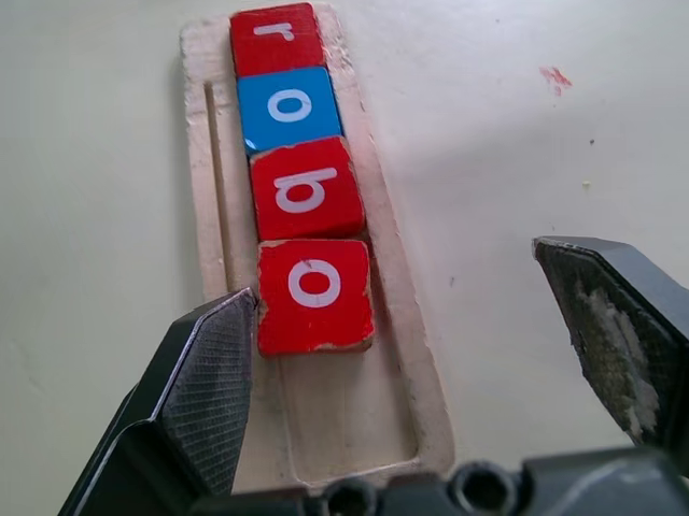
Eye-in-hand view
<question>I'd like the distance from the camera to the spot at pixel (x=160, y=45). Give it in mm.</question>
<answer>~158 mm</answer>
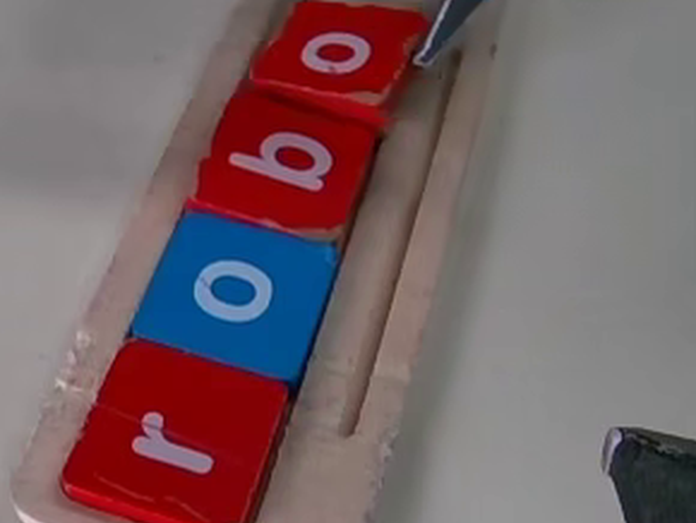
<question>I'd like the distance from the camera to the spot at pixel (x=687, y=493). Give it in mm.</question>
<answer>~90 mm</answer>
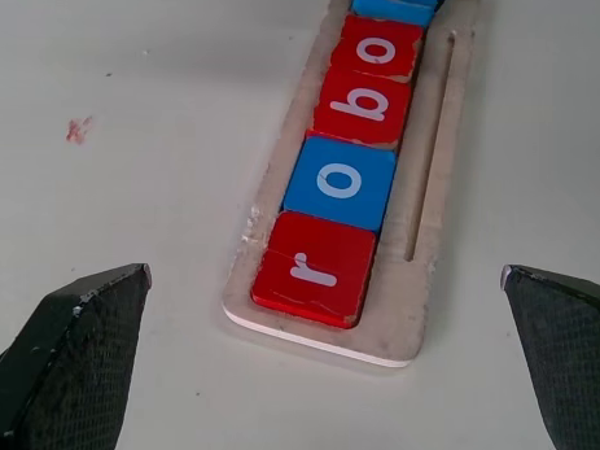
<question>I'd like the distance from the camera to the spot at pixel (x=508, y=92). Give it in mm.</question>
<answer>~199 mm</answer>
